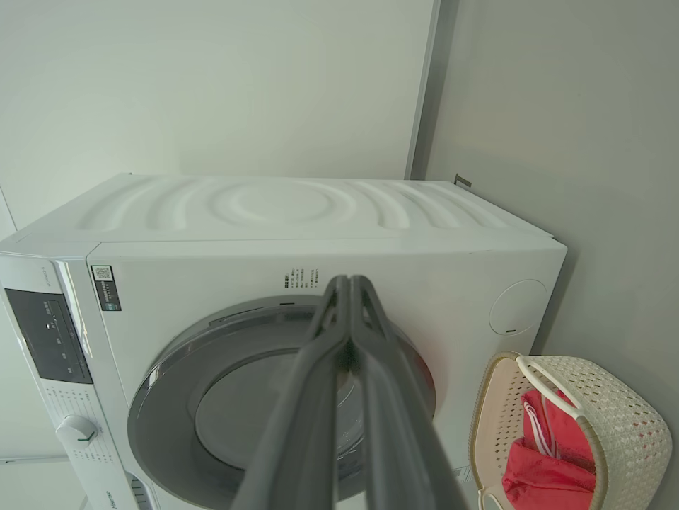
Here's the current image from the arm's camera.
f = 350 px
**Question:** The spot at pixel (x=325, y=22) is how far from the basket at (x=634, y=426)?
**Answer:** 33 in

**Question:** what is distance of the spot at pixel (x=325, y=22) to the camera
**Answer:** 29 in

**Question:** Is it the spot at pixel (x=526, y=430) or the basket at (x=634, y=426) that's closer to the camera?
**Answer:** the basket at (x=634, y=426)

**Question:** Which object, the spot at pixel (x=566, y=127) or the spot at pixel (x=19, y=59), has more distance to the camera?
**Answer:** the spot at pixel (x=19, y=59)

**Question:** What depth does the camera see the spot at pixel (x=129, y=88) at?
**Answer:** 28 in

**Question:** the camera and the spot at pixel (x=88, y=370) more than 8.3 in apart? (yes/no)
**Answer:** yes

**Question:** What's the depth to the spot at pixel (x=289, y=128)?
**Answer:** 32 in

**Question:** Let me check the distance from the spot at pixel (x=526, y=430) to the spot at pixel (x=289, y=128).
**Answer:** 29 in

